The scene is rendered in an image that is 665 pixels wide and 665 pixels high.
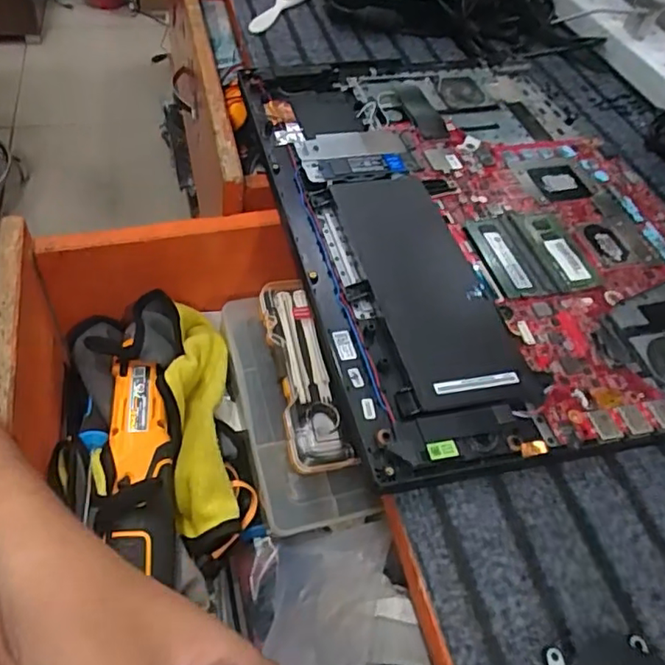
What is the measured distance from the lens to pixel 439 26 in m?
0.618

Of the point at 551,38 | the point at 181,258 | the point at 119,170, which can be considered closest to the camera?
the point at 181,258

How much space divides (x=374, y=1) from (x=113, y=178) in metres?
1.465

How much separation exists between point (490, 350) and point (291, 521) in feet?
0.604

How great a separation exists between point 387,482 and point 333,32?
1.645 feet

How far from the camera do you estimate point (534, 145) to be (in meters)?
0.506

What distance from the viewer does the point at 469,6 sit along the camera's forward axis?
0.618 metres

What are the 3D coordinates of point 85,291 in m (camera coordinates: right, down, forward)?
(-0.208, -0.034, 0.462)

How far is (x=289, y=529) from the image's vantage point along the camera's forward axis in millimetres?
426

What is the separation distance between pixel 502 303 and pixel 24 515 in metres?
0.299

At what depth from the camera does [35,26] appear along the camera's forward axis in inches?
70.77

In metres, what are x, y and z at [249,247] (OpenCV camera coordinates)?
(-0.071, -0.072, 0.477)

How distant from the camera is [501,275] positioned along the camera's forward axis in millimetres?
406

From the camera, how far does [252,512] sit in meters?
0.457

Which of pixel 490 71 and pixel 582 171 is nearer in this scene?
pixel 582 171

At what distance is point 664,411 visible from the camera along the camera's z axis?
369 mm

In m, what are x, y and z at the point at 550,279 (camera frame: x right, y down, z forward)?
(0.141, -0.038, 0.410)

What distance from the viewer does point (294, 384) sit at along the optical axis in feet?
1.455

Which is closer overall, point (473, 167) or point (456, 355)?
point (456, 355)

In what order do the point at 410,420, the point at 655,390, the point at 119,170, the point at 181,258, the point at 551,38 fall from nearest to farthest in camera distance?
the point at 410,420
the point at 655,390
the point at 181,258
the point at 551,38
the point at 119,170

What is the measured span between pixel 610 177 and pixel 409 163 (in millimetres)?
160

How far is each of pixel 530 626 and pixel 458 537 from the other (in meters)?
0.046
